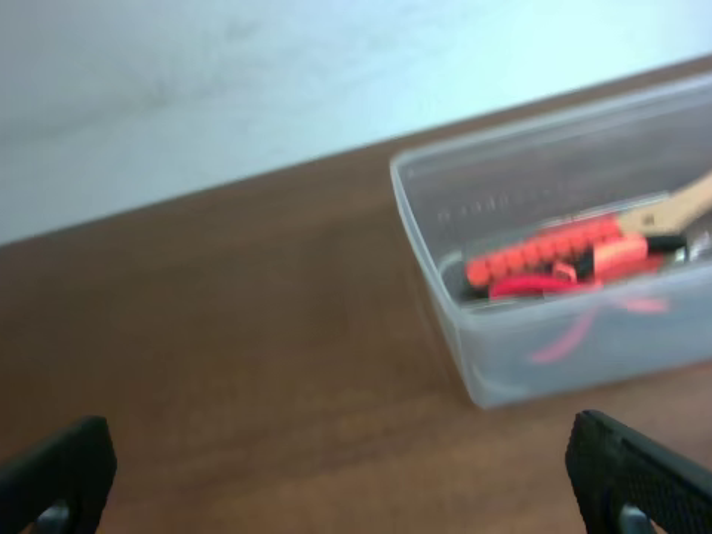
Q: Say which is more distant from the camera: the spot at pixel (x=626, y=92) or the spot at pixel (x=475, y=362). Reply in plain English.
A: Looks like the spot at pixel (x=626, y=92).
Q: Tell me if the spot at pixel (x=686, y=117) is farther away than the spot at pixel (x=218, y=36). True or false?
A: false
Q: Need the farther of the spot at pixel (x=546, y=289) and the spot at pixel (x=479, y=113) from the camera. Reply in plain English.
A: The spot at pixel (x=479, y=113) is more distant.
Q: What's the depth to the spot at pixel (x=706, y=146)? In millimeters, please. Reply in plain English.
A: Roughly 394 mm.
